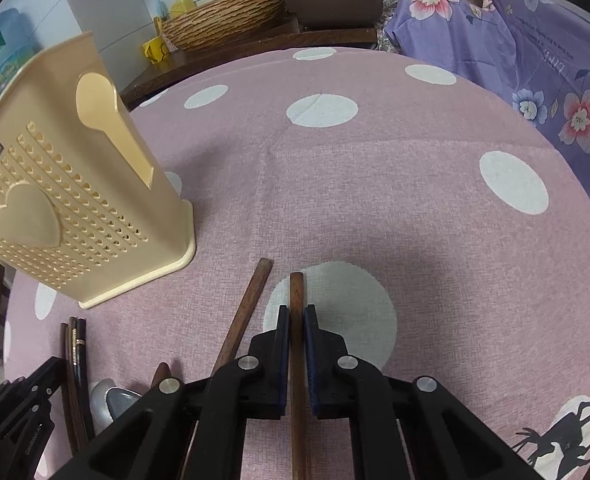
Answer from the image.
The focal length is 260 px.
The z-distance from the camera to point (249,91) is 28.7 centimeters.
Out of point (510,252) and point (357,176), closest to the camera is point (510,252).
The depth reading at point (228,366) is 7.1 centimeters.
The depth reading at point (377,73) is 26.2 centimeters.
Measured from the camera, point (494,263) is 11.9 centimeters away.
